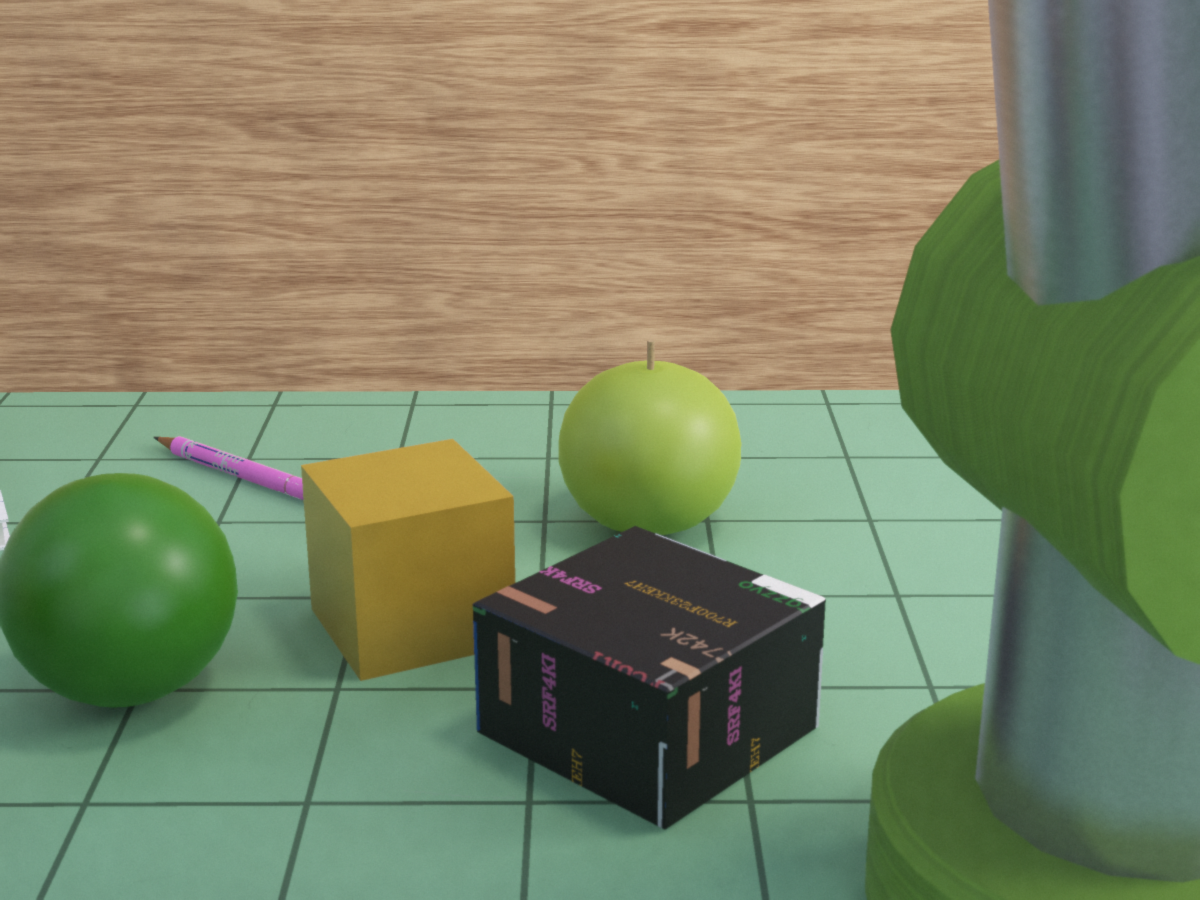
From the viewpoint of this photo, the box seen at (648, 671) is 16.8 in away.
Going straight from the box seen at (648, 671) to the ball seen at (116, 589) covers 5.7 in.
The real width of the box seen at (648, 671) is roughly 3.9 in.
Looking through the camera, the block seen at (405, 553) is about 19.5 in away.
